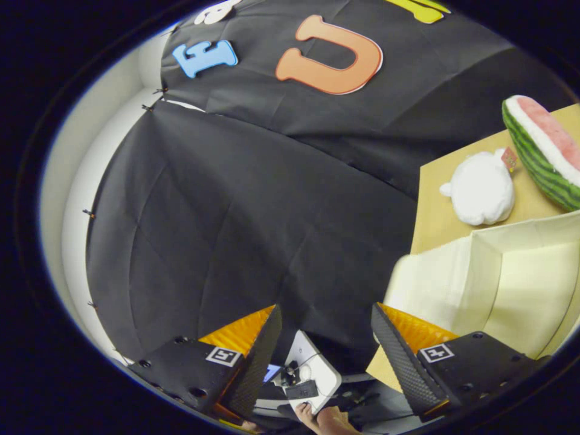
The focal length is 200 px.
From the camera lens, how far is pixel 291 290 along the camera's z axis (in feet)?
2.75

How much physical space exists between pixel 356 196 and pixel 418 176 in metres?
0.29

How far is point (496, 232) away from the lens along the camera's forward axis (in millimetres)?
139

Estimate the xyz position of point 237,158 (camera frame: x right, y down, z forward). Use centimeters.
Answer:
(-24.2, -29.4, 80.8)

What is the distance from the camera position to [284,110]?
66.5cm

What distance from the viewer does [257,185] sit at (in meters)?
0.81

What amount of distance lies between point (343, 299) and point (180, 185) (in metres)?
0.99

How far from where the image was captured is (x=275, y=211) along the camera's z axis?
2.701 feet

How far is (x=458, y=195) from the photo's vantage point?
0.27m

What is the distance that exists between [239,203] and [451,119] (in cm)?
87.3

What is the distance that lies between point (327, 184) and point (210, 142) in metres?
0.60

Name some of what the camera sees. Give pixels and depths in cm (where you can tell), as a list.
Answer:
- black booth cloth (240,229): 83.4 cm
- storage box (518,283)
- wooden table (437,217): 41.2 cm
- watermelon-slice plush (549,154)
- white plush toy (479,186): 21.6 cm

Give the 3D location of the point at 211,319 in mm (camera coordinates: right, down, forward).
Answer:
(-410, 547, 756)

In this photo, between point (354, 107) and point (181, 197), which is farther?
point (181, 197)

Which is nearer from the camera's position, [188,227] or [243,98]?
[243,98]

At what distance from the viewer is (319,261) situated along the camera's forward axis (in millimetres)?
829

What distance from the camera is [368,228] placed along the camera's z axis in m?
0.82
